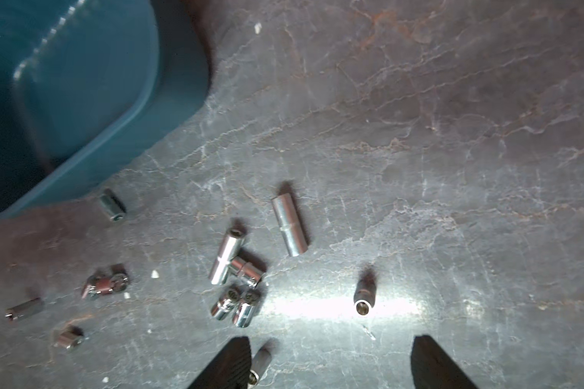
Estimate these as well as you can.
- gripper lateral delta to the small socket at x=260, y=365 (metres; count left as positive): 0.062
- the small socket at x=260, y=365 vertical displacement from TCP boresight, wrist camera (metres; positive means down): 0.141
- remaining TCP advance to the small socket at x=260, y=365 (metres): 0.089
